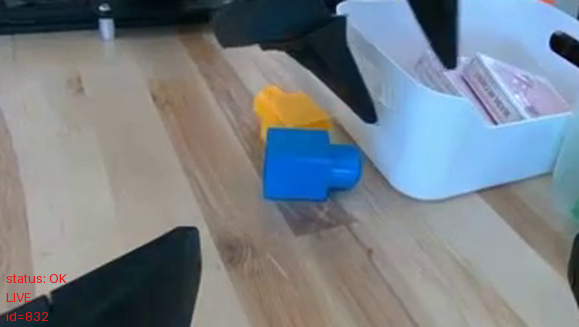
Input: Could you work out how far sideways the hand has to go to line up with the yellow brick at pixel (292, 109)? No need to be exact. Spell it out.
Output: Four centimetres left
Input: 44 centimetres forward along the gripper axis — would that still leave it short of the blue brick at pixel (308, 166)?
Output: No
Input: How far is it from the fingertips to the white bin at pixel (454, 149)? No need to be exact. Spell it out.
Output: Twenty-three centimetres
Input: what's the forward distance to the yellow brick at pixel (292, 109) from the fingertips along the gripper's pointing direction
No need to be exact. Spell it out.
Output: Twenty-five centimetres
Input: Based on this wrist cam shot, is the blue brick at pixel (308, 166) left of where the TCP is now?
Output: Yes
